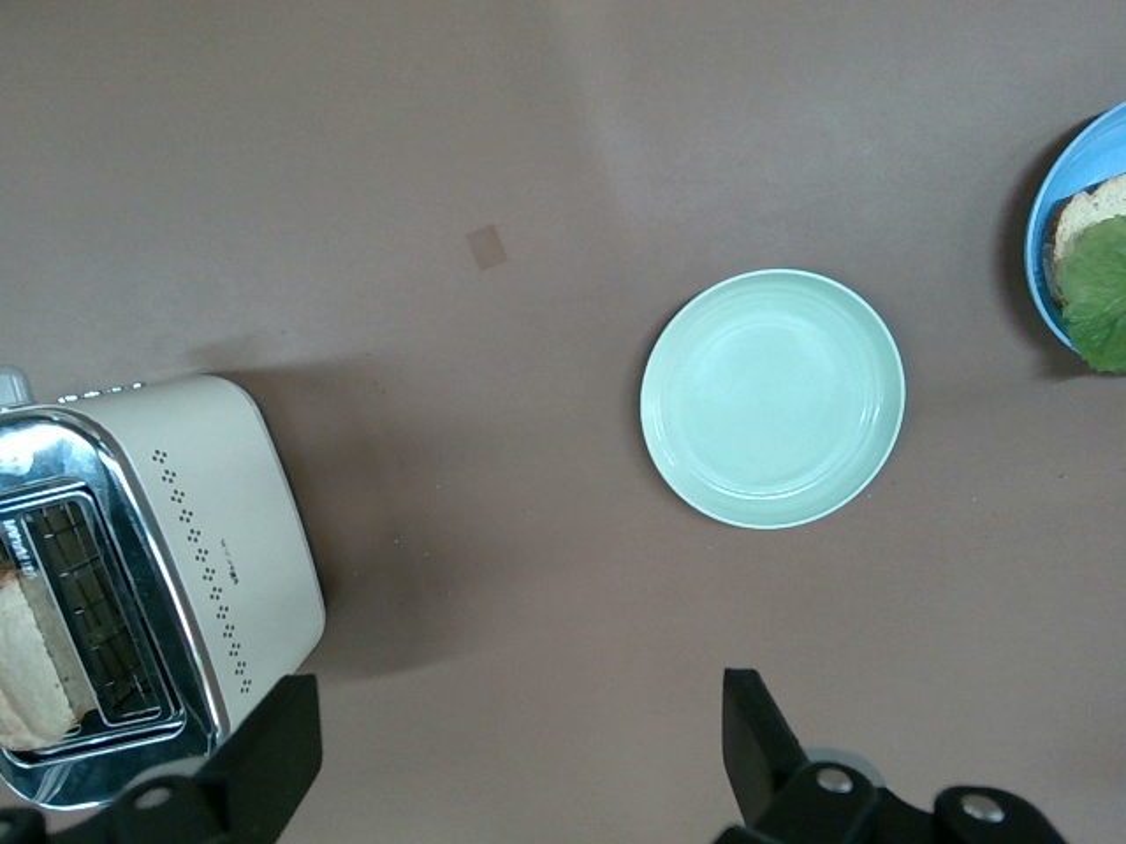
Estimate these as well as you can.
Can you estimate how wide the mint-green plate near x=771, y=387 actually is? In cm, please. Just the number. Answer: 19.9
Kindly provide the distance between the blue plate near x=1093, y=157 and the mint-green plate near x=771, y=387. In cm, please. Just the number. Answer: 27.8
